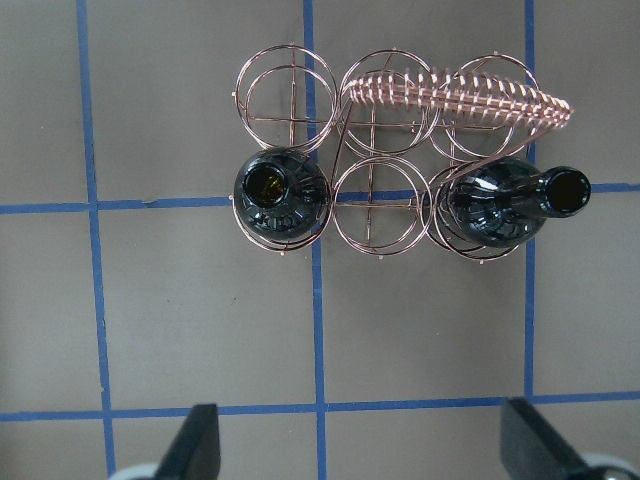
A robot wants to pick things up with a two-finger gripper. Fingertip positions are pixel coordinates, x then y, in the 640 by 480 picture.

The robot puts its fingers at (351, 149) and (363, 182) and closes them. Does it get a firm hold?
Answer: Yes

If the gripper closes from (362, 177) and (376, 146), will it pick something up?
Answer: No

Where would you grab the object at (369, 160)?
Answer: [[362, 147], [376, 177]]

